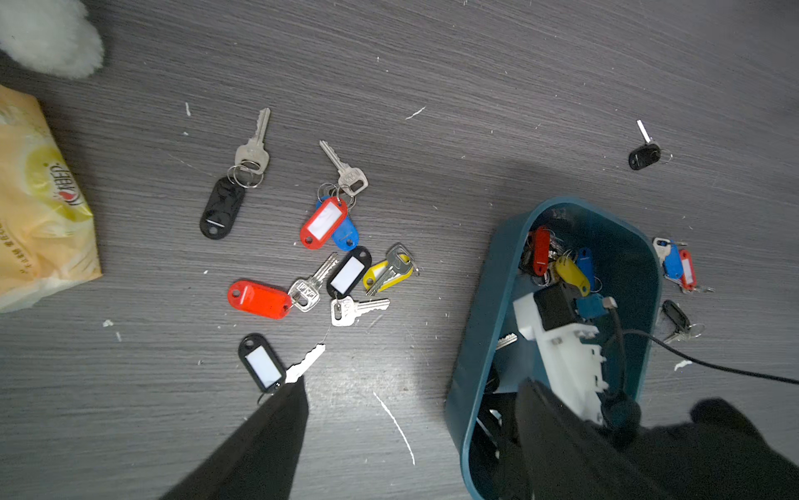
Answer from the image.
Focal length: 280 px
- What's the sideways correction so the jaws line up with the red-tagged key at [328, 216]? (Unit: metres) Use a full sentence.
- I need to move sideways to line up with the red-tagged key at [328, 216], and the move is 0.064 metres to the left.
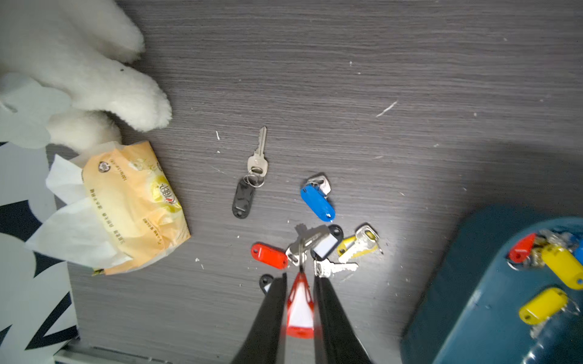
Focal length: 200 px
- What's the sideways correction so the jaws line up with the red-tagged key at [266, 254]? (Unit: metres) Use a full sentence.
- I need to move sideways to line up with the red-tagged key at [266, 254], and the move is 0.037 metres to the left.
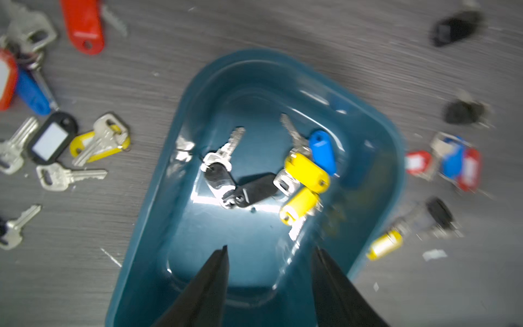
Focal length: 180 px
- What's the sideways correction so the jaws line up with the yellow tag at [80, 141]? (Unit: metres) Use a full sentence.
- I need to move sideways to line up with the yellow tag at [80, 141], and the move is 0.158 metres to the left.
